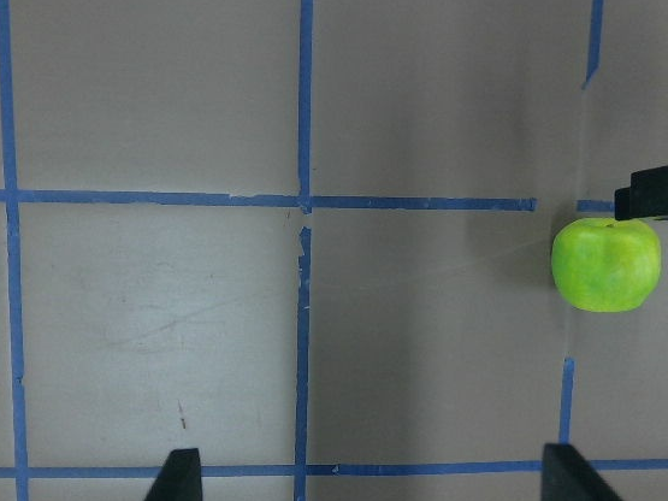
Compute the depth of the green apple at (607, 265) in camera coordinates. 419 millimetres.
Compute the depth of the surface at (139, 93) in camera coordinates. 447 millimetres.
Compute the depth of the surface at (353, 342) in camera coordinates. 484 millimetres.
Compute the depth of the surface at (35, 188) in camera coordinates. 449 millimetres.
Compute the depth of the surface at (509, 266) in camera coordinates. 488 millimetres.
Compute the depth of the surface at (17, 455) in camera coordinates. 471 millimetres.
